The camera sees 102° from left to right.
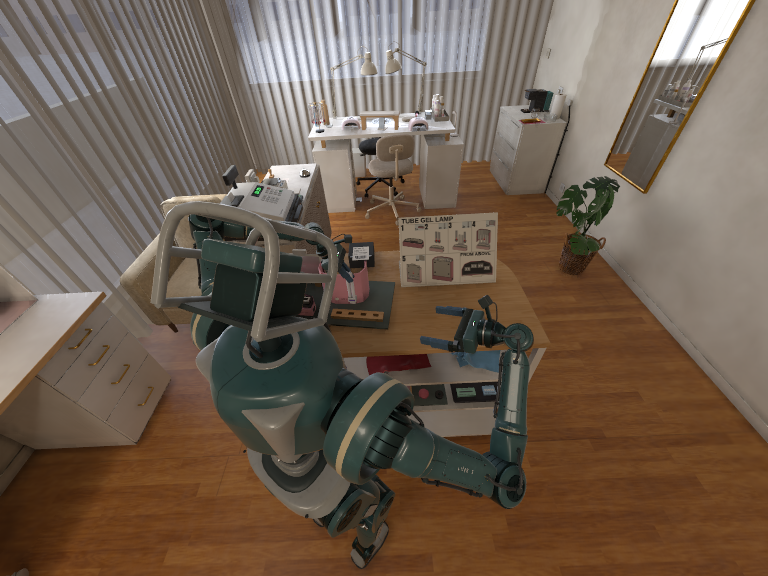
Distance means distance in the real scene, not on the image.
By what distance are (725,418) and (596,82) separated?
278.2cm

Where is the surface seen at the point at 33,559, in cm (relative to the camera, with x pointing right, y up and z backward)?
(-160.5, -124.3, -143.0)

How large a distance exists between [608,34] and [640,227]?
1.69 m

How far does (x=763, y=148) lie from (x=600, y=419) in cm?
164.3

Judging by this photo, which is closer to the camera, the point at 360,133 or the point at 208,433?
the point at 208,433

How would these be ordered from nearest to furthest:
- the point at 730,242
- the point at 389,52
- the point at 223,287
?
the point at 223,287
the point at 730,242
the point at 389,52

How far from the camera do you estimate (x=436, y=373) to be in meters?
1.35

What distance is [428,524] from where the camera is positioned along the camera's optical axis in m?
1.46

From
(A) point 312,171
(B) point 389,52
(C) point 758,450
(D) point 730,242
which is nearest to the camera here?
(C) point 758,450

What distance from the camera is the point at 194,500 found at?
1.57 m

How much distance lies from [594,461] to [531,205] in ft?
8.98

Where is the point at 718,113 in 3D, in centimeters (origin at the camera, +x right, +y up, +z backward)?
(194.1, 101.2, -181.2)

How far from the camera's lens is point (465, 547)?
4.570ft

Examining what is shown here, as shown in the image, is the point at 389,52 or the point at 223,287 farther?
the point at 389,52

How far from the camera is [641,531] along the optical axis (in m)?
1.41

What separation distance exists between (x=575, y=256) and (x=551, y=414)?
53.35 inches

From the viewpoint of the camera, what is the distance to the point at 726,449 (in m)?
1.64

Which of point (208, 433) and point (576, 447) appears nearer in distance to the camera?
point (576, 447)

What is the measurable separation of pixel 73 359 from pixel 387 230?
100.72 inches

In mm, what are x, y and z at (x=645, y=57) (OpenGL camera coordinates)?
(1910, 1684, -2282)

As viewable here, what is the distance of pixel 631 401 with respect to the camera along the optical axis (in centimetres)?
184.4

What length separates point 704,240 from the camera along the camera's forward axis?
1929 millimetres

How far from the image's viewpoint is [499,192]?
3823 mm
